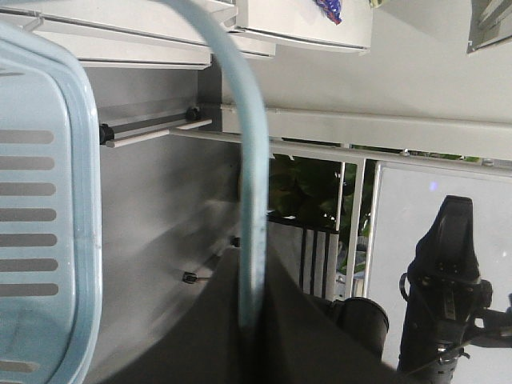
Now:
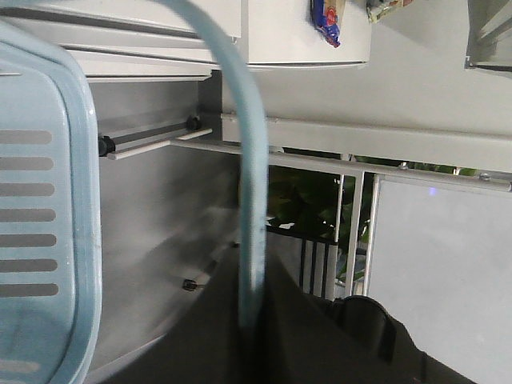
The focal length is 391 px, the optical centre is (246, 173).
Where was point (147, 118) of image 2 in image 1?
[146, 107]
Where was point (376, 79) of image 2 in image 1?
[377, 67]
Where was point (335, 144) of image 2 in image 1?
[336, 134]
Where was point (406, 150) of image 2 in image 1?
[407, 139]
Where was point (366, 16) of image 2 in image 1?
[368, 2]
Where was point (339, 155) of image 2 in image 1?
[340, 145]
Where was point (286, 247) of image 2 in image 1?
[286, 237]
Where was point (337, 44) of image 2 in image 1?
[338, 21]
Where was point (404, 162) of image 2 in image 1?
[406, 150]
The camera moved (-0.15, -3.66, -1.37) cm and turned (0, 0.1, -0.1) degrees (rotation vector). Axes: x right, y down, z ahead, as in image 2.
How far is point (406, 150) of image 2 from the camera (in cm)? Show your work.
In image 1: (407, 139)
Lens distortion: small
Corrected for the turn = (407, 139) rotated by (0, -0.1, 0.1) degrees = (406, 139)
Disparity in y = 139 - 150 = -11 px
Pixels from centre = 139 - 173 = -34 px
Depth = (focal length × move down - pixels from centre × move ahead) / disparity = (391 × (-3.66) - (-34) × (-1.37)) / (-11) = (-1431.06 - 46.58) / (-11) = -1477.64 / (-11) = 134.3 cm
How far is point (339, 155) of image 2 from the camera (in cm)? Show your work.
In image 1: (340, 145)
Lens distortion: small
Corrected for the turn = (340, 145) rotated by (0, -0.1, 0.1) degrees = (339, 145)
Disparity in y = 145 - 155 = -10 px
Pixels from centre = 145 - 173 = -28 px
Depth = (focal length × move down - pixels from centre × move ahead) / disparity = (391 × (-3.66) - (-28) × (-1.37)) / (-10) = (-1431.06 - 38.36) / (-10) = -1469.42 / (-10) = 146.9 cm
